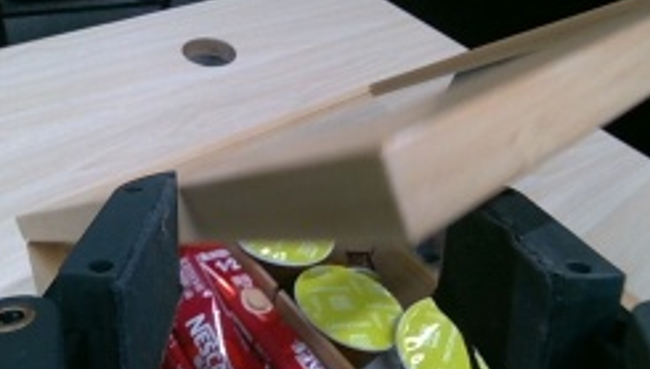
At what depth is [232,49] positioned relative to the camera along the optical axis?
536 millimetres

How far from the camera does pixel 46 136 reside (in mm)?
398

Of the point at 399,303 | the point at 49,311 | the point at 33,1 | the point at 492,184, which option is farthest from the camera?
the point at 33,1

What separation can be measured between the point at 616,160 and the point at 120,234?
0.512m

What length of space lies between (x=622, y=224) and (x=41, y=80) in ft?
1.523

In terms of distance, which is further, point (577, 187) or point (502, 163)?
point (577, 187)

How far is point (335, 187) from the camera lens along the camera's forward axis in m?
0.085

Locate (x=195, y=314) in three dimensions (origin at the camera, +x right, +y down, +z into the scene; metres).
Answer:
(-0.053, 0.053, 0.228)

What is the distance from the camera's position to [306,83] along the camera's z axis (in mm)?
517

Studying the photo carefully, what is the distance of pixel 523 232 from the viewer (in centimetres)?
8.6

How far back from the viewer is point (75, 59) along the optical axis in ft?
1.557

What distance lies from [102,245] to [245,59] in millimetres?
469

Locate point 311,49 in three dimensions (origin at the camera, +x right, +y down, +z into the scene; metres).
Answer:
(-0.015, -0.132, 0.564)

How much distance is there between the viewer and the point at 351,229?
0.285ft

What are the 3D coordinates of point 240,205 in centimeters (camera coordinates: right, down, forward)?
(-1.6, 0.4, 10.3)

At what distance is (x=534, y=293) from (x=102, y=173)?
0.354 metres

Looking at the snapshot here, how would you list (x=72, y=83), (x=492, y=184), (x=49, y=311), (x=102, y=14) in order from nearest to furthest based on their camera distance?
(x=49, y=311) < (x=492, y=184) < (x=72, y=83) < (x=102, y=14)

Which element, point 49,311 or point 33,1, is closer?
point 49,311

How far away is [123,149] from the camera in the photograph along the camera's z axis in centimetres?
40.4

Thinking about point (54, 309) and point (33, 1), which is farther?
point (33, 1)

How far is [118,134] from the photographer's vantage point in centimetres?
41.6

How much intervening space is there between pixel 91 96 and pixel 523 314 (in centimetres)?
42.8

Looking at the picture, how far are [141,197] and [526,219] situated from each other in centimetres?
6.0
